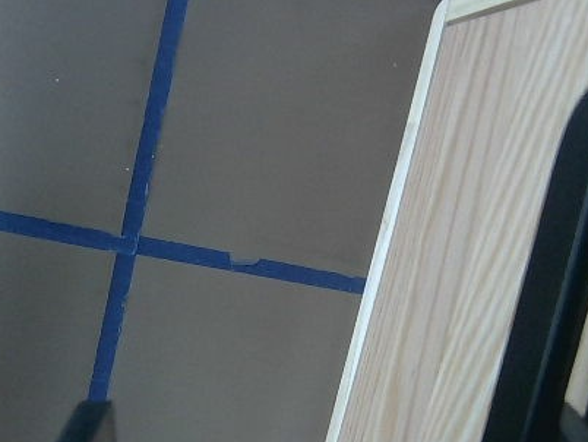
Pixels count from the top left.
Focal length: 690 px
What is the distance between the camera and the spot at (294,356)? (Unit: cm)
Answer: approx. 38.3 cm
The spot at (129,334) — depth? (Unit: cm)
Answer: approx. 35.7 cm
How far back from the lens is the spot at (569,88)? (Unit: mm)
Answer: approx. 239 mm
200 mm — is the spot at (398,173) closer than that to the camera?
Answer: no
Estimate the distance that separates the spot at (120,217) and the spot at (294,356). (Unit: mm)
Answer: approx. 124 mm
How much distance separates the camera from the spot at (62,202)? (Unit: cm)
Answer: approx. 33.9 cm
